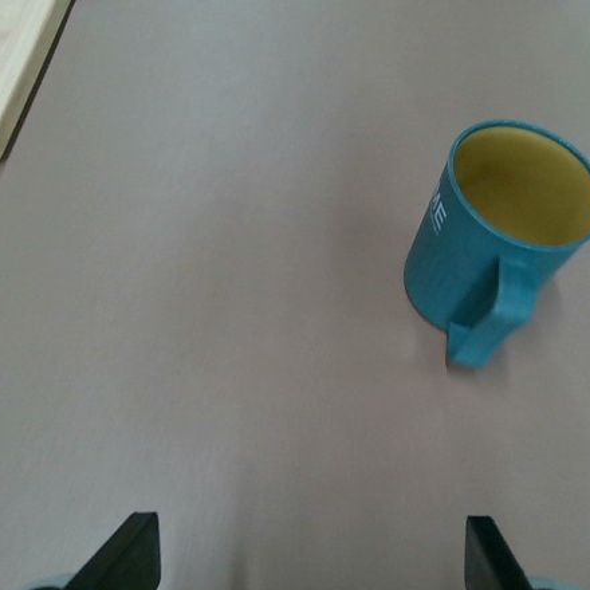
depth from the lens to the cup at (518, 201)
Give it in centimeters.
29.6 cm

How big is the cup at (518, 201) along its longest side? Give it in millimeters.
117 mm

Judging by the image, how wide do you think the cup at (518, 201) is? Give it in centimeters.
6.9 cm

